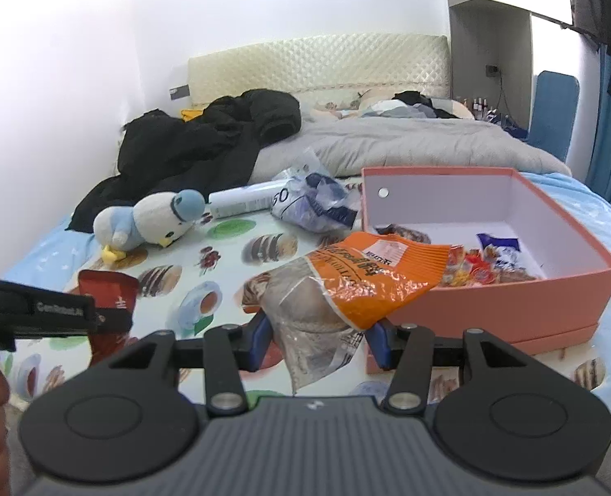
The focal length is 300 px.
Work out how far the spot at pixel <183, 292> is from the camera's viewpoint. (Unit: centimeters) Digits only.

46.8

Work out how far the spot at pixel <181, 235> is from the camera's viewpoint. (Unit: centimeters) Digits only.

63.2

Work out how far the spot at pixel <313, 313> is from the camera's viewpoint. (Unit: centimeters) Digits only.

11.4

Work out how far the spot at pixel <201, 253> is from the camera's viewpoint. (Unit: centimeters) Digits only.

56.4

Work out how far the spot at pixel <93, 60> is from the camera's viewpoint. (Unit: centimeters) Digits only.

129.7

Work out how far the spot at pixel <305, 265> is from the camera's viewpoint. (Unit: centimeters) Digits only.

12.6

